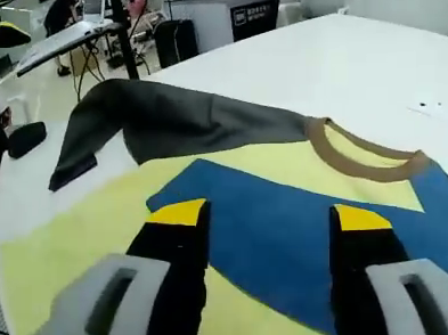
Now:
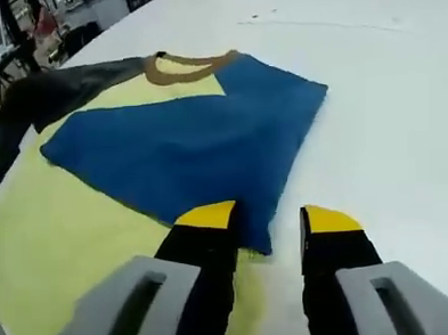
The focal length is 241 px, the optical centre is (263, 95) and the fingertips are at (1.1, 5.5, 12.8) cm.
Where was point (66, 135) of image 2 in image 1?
[186, 190]
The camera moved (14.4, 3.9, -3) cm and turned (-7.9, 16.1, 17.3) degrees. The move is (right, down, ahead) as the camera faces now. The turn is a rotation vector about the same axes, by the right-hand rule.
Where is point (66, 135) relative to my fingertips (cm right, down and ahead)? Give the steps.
Same point in image 1: (186, 190)
Lens distortion: too large to triangulate
Depth ≈ 21.9 cm
Right of the camera ≈ -24.0 cm
Down from the camera ≈ 4.8 cm
Offset = (right, down, depth) − fingertips = (-24.0, 4.8, 21.9) − (1.1, 5.5, 12.8) = (-25.1, -0.7, 9.1) cm
Between the fingers? no
